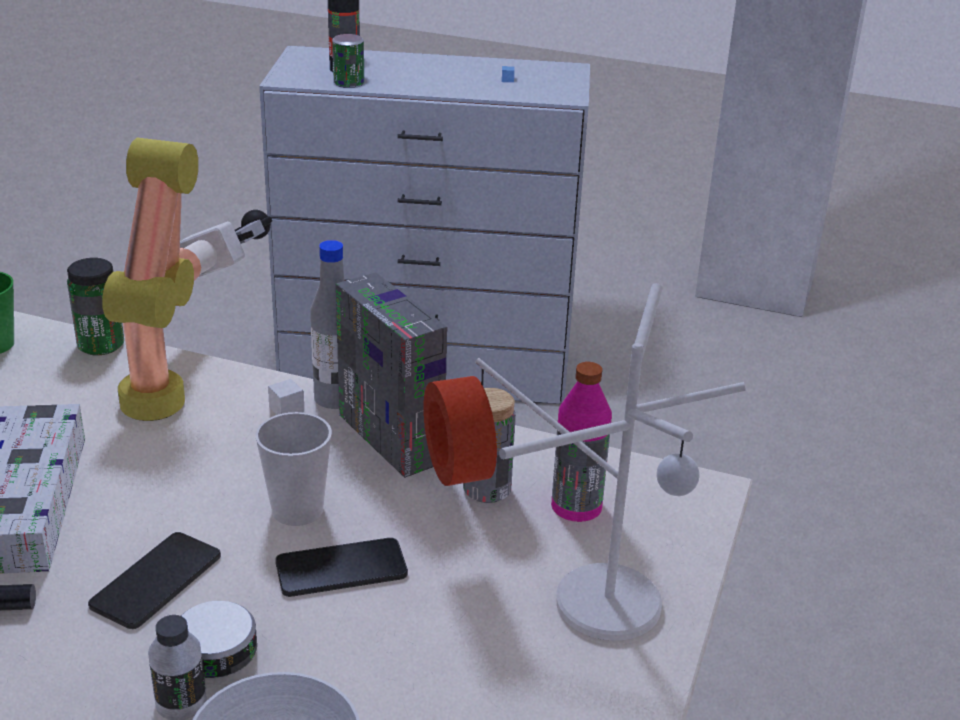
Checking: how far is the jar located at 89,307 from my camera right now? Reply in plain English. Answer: The jar located at 89,307 appears at a camera distance of 5.8 feet.
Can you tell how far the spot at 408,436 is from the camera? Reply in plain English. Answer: In this image, the depth of the spot at 408,436 is roughly 5.1 feet.
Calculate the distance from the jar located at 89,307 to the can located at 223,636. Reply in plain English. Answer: Taking depth into account, the jar located at 89,307 and the can located at 223,636 are 2.1 feet apart.
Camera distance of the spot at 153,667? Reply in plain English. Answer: The camera sees the spot at 153,667 at a depth of 4.0 feet.
